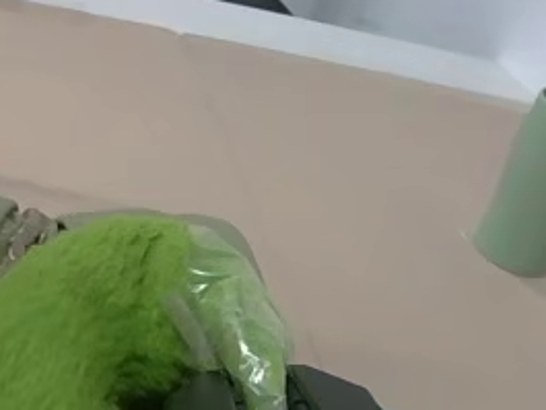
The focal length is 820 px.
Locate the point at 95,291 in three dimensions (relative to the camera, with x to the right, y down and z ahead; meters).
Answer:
(-0.021, 0.010, 0.098)

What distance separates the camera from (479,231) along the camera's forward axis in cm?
55.3

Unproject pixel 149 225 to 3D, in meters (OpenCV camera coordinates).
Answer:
(-0.016, 0.003, 0.105)

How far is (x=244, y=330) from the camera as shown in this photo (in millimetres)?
94

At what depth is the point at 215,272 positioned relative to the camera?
99 millimetres

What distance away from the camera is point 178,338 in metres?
0.097

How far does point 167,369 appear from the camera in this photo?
0.320 ft

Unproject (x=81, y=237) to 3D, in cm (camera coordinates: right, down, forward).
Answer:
(-2.5, 0.4, 10.4)

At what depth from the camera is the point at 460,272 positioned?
515mm

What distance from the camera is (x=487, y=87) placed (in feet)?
2.811

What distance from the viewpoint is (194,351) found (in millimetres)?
96

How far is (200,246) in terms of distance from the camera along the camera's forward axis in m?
0.102
